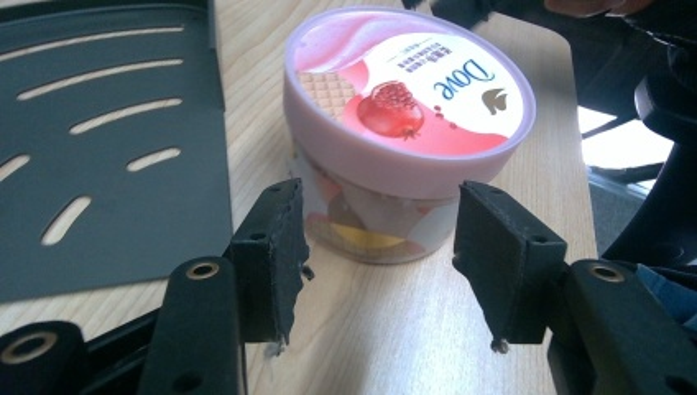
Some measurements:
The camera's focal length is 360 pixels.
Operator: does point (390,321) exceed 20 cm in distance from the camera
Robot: no
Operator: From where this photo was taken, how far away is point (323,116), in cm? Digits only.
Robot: 11.4
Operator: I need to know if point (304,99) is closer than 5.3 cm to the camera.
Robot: no
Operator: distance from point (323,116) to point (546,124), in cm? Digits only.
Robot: 20.7
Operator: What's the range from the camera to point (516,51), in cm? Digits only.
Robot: 31.6
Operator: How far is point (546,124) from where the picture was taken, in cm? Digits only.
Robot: 25.4
